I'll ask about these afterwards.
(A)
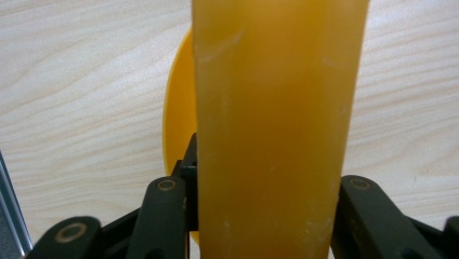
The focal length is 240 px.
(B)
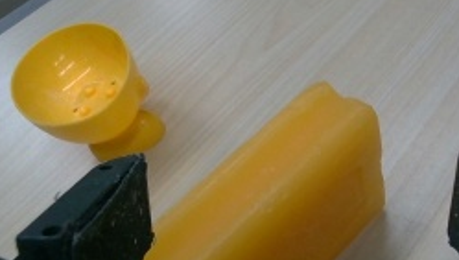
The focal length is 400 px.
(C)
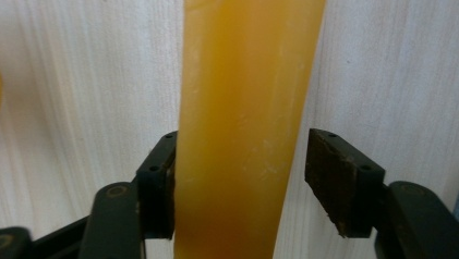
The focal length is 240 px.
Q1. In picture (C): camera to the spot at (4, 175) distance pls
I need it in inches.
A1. Roughly 5.7 inches.

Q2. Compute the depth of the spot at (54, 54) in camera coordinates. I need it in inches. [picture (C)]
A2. 4.8 inches or so.

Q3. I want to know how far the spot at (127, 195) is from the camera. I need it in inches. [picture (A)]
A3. Close to 6.7 inches.

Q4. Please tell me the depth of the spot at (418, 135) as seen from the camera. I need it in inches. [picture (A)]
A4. Close to 6.2 inches.

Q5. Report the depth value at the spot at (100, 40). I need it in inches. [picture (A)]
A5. Roughly 6.1 inches from the viewpoint.

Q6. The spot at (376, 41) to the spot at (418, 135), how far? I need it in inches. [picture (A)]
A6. That's roughly 2.8 inches.

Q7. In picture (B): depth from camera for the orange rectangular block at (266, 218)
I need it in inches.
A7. 5.2 inches, roughly.

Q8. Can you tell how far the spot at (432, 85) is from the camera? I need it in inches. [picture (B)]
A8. Roughly 8.8 inches.

